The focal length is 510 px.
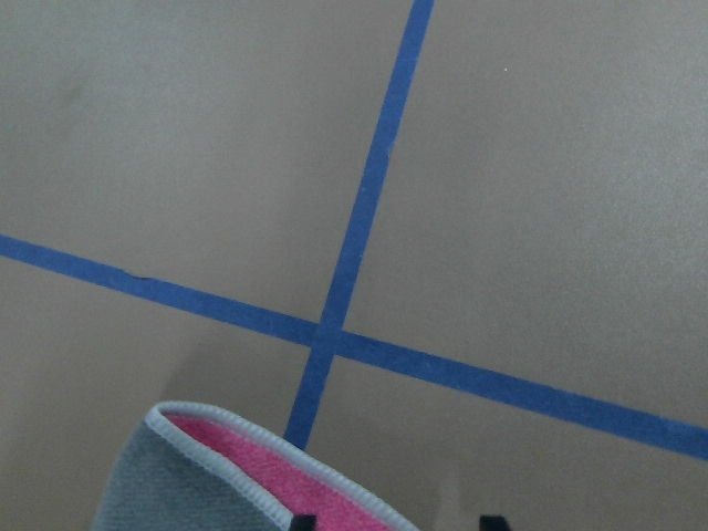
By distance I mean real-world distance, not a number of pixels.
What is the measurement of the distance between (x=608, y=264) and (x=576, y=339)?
30mm

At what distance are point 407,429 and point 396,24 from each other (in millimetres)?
180

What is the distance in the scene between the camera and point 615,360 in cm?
17.9

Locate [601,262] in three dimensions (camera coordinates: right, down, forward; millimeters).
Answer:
(92, 0, 189)

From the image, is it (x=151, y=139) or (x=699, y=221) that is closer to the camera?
(x=699, y=221)

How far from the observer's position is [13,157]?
0.887 feet

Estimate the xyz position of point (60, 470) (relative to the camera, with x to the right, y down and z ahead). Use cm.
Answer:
(-12.4, 8.7, 21.4)

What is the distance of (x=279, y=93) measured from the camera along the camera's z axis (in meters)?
0.243

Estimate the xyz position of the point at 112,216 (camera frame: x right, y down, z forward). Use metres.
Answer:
(-0.116, -0.023, 0.245)

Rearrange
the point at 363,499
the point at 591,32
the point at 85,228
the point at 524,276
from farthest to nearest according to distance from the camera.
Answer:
the point at 85,228 > the point at 591,32 > the point at 524,276 > the point at 363,499

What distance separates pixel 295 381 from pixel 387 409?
0.038m

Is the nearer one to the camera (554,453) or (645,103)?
(554,453)

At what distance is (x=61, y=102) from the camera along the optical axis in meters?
0.274

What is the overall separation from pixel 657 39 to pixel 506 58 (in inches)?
2.37

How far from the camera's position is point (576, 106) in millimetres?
208

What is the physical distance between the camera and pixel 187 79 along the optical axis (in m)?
0.258

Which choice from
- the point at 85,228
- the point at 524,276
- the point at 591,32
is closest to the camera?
the point at 524,276

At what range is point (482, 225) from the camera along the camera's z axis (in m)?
0.203

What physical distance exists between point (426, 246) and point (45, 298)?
179mm

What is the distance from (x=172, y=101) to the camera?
0.256m

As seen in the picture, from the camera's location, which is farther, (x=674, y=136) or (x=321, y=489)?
(x=674, y=136)

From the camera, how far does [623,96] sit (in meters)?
0.205

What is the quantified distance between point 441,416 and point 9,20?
0.332 metres
